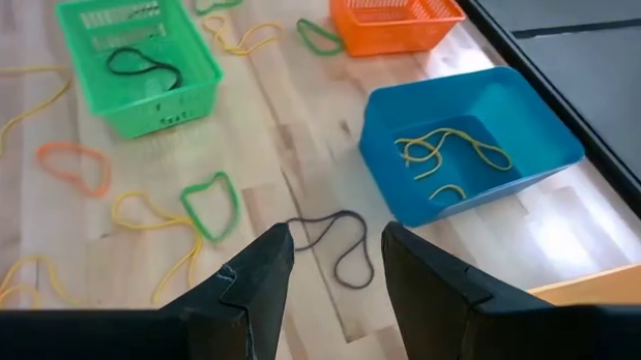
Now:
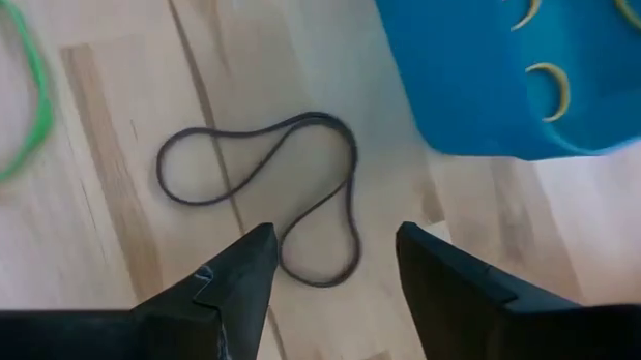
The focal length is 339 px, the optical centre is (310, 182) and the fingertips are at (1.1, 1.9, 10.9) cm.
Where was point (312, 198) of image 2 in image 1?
[348, 246]
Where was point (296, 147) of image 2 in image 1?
[339, 225]
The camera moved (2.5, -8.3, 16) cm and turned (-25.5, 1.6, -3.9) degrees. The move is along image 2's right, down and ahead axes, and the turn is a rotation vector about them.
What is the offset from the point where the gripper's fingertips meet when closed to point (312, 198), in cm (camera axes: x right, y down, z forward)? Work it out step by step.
Match in image 1: (348, 246)
Lens distortion: small
Corrected for the turn = (348, 246) rotated by (25.5, -1.6, 3.9) degrees = (340, 95)
Disparity in y = 95 - 198 = -103 px
Pixels from centre = 95 - 182 = -87 px
Depth = (focal length * move down - pixels from centre * move ahead) / disparity = (339 * (-8.3) - (-87) * 16) / (-103) = (-2813.7 - (-1392)) / (-103) = -1421.7 / (-103) = 13.8 cm
Right of the camera = (x - centre x) * depth / focal length = (312 - 310) * 13.8 / 339 = 0.1 cm
Down from the camera = (y - centre y) * depth / focal length = (198 - 182) * 13.8 / 339 = 0.7 cm
From the fingertips = (right, down, depth) - fingertips = (0.1, 0.7, 13.8) - (1.1, 1.9, 10.9) = (-1.0, -1.2, 2.9) cm
Between the fingers? no
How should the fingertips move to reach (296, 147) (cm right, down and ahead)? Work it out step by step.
Match in image 1: (339, 225)
Lens distortion: small
Corrected for the turn = (339, 225) rotated by (25.5, -1.6, 3.9) degrees = (333, 72)
Disparity in y = 72 - 147 = -75 px
Pixels from centre = 72 - 182 = -110 px
Depth = (focal length * move down - pixels from centre * move ahead) / disparity = (339 * (-8.3) - (-110) * 16) / (-75) = (-2813.7 - (-1760)) / (-75) = -1053.7 / (-75) = 14.0 cm
Right of the camera = (x - centre x) * depth / focal length = (296 - 310) * 14.0 / 339 = -0.6 cm
Down from the camera = (y - centre y) * depth / focal length = (147 - 182) * 14.0 / 339 = -1.4 cm
From the fingertips = (right, down, depth) - fingertips = (-0.6, -1.4, 14.0) - (1.1, 1.9, 10.9) = (-1.7, -3.3, 3.1) cm
Between the fingers? no
